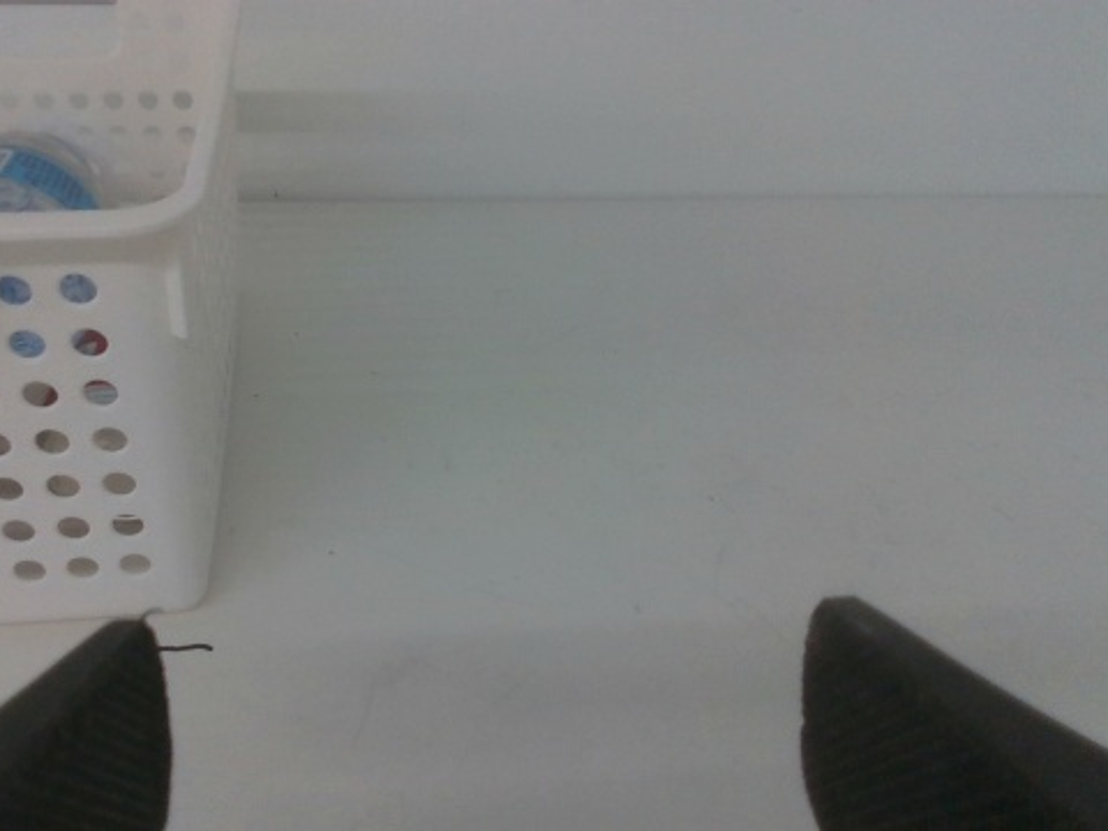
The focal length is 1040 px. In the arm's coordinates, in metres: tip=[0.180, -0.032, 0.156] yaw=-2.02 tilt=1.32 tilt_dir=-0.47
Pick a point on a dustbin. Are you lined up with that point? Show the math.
Dustbin: at (153, 347)
Where the gripper would land, going straight down: below the picture
Error right in the picture: about -0.077 m
Error up in the picture: about 0.153 m
Picture right, in the arm's axes = (cos(yaw), sin(yaw)) = (cos(-2.02), sin(-2.02)) = (-0.434, -0.901)
Picture up, in the arm's axes = (-sin(yaw), cos(yaw)) = (0.901, -0.434)
Move = error right * picture right + error up * picture up = -0.077 * (-0.434, -0.901) + 0.153 * (0.901, -0.434) = (0.171, 0.003) m
Goal = tip + move = (0.180, -0.032) + (0.171, 0.003) = (0.351, -0.029) m
Distance to move = sqrt(0.171^2 + 0.003^2) = 0.171 m
Lined up (within 0.02 m)? 0.171 >= 0.02, so no
